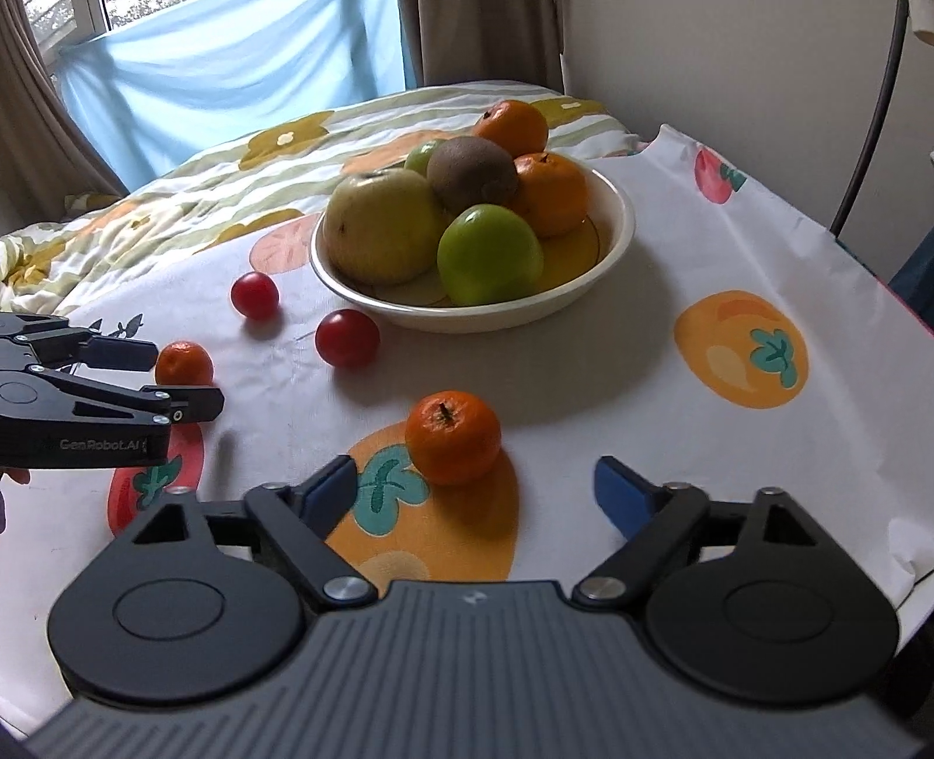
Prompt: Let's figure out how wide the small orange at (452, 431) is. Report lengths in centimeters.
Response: 3.8 centimeters

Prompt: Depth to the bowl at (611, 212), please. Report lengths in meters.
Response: 0.256 meters

